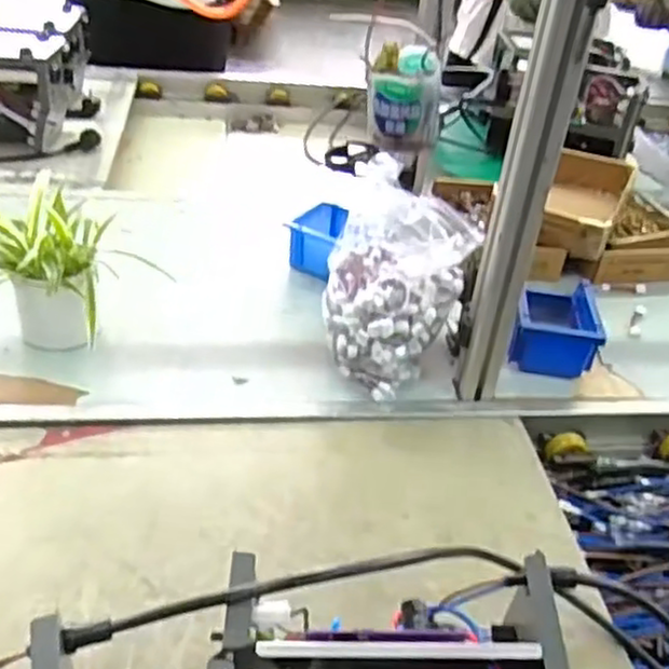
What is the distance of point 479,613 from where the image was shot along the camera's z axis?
57.9 cm

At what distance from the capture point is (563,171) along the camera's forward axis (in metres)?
1.211

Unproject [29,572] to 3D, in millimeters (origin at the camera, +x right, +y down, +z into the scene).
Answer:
(-262, 204, 658)

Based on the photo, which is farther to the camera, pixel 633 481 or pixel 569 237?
pixel 569 237

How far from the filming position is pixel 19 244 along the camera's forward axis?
2.802 ft

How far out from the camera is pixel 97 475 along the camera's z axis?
751 mm

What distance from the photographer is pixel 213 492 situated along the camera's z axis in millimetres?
745

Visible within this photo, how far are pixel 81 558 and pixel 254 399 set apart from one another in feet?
0.854

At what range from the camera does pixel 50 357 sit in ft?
3.015

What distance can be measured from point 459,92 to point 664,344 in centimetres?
77.1

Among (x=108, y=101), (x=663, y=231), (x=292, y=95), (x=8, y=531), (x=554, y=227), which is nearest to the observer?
(x=8, y=531)

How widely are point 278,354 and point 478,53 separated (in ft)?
3.733

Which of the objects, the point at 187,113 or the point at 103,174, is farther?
the point at 187,113

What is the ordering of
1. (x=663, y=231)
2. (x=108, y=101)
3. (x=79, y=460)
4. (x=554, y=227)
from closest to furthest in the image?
(x=79, y=460) → (x=554, y=227) → (x=663, y=231) → (x=108, y=101)

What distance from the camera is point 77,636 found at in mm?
473

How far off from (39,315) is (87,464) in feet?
0.649

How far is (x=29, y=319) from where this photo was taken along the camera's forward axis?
0.875 metres

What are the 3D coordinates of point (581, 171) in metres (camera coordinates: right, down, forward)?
(0.398, -0.264, 1.209)

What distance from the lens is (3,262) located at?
2.747ft

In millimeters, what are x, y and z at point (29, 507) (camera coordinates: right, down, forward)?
(-284, 161, 714)

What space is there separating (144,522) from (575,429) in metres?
0.500

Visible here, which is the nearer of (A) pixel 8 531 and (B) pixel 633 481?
(A) pixel 8 531

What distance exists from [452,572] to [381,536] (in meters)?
0.079
